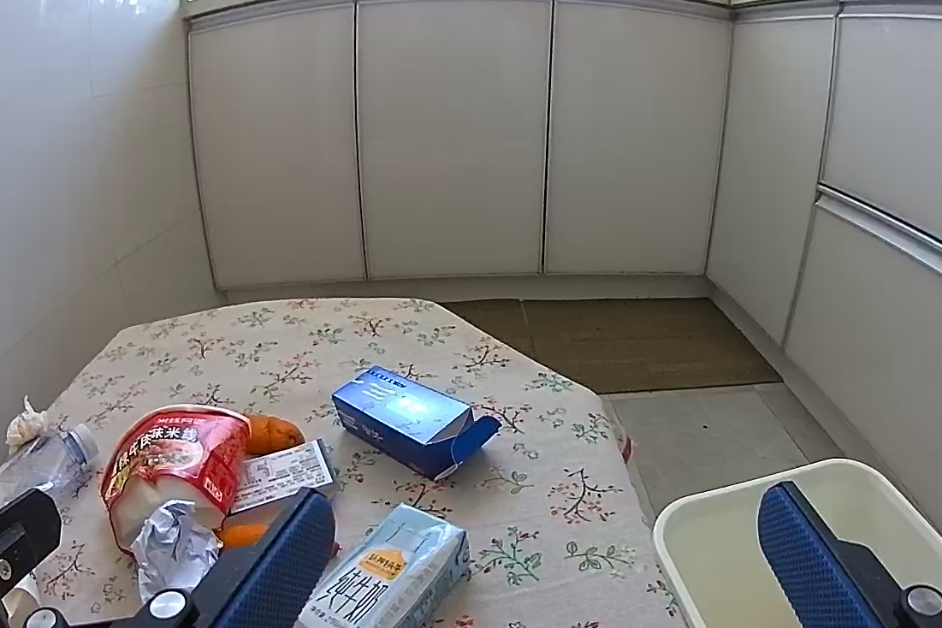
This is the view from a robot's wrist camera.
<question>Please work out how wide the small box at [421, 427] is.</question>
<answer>0.060 m</answer>
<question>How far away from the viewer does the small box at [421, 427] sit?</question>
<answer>0.367 m</answer>
